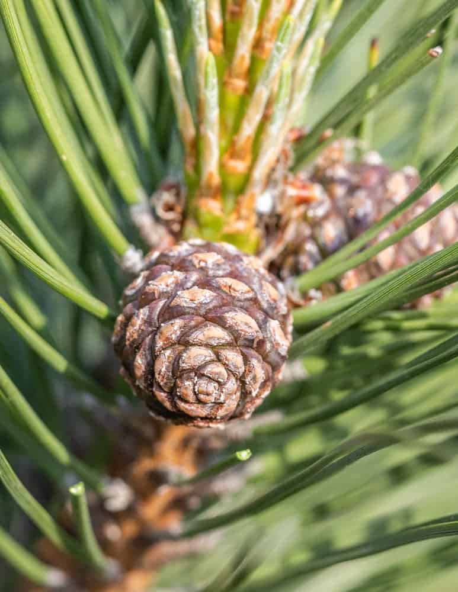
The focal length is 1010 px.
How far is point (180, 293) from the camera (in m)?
0.122
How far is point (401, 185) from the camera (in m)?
0.145
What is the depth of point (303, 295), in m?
0.142
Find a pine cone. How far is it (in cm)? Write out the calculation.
Pixel: (204, 333)
Endpoints: (191, 424), (213, 243)
Apparent size = √((213 - 191)² + (424 - 243)²) = 182 px
Actual size ≈ 2.2 cm
Distance = focal length × actual size / apparent size = 1010 × 2.2 / 182 = 12.2 cm
